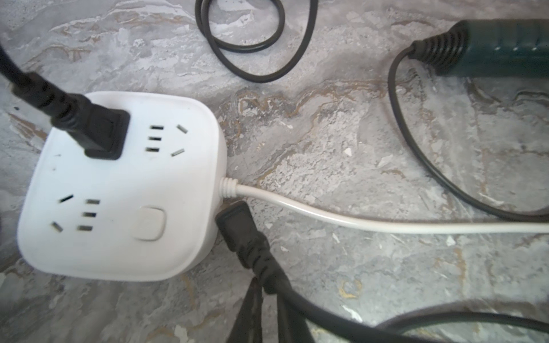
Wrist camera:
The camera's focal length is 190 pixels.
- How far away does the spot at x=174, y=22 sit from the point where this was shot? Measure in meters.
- about 0.161 meters
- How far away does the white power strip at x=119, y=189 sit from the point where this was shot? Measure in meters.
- about 0.099 meters
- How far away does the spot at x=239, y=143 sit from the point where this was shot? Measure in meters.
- about 0.137 meters
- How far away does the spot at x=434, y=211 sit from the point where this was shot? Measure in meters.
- about 0.129 meters
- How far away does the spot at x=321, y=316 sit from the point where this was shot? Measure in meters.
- about 0.061 meters
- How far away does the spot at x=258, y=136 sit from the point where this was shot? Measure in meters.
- about 0.139 meters
